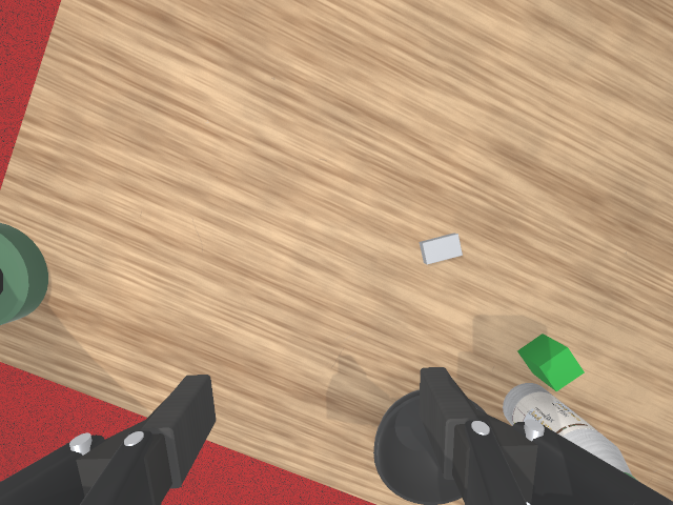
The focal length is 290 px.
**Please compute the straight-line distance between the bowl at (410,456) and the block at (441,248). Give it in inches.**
Roughly 8.1 inches

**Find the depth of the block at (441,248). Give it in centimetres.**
Roughly 25.1 centimetres

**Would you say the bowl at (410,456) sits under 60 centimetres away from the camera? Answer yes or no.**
Yes

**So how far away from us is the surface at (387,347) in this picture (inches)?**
Roughly 10.7 inches

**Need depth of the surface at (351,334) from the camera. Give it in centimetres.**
Roughly 26.9 centimetres

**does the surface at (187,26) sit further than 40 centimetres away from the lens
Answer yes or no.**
No

